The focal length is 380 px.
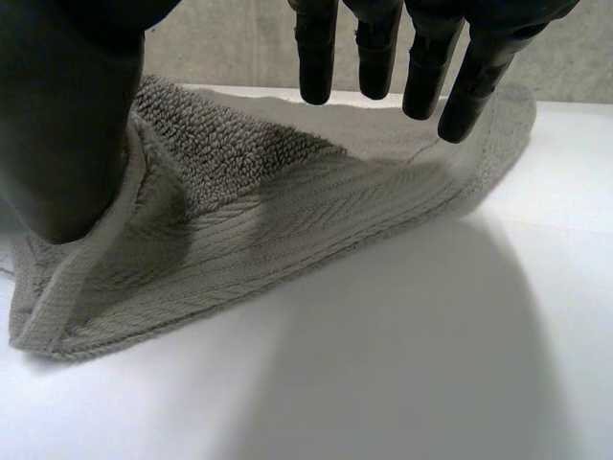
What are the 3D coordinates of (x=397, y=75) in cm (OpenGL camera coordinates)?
(16.6, 26.5, -65.8)

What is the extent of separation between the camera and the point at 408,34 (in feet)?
2.063

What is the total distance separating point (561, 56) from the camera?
0.587 m

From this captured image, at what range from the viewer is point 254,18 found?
682mm

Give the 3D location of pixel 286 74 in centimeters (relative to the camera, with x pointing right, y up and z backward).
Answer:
(-3.1, 28.7, -71.0)

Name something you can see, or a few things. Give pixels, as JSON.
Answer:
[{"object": "towel", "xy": [240, 212]}]

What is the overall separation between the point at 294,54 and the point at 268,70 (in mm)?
59

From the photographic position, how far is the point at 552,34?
578mm

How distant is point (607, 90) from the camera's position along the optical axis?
0.590 meters

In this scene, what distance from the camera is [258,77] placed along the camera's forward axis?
72.5 cm

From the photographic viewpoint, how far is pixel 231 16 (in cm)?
69.0

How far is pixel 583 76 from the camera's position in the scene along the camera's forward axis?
59.1cm
